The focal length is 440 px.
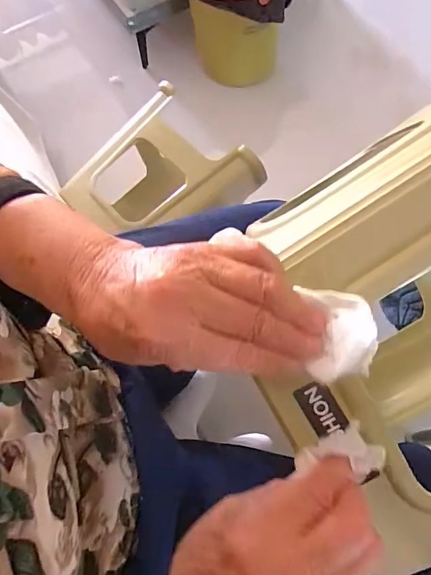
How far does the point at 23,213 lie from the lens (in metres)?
0.284

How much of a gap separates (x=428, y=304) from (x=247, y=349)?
387mm

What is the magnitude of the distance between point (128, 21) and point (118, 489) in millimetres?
1202

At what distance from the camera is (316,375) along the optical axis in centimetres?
23.2

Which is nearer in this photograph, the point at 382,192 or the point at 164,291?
the point at 164,291

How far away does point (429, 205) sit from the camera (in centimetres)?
23.4

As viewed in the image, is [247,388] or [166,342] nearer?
[166,342]

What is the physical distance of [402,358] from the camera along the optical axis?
49.7 centimetres

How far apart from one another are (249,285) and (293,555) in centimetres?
12.7

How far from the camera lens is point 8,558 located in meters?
0.201

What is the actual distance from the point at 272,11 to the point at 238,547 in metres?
1.098

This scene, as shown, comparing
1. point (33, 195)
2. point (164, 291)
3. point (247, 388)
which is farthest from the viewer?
point (247, 388)

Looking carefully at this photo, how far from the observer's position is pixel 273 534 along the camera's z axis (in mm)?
218

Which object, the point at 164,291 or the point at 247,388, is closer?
the point at 164,291

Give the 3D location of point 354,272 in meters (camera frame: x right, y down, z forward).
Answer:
(0.082, -0.010, 0.243)

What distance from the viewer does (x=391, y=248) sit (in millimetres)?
239

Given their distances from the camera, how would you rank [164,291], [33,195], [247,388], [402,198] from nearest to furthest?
[164,291]
[402,198]
[33,195]
[247,388]

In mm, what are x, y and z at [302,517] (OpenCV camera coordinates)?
(46, 113, 224)

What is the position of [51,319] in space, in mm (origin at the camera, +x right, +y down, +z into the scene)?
(-133, 23, 381)

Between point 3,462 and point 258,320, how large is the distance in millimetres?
137

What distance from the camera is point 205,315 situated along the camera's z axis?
20.9 centimetres

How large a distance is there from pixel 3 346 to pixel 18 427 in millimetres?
47

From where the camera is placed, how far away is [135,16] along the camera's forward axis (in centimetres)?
113.9
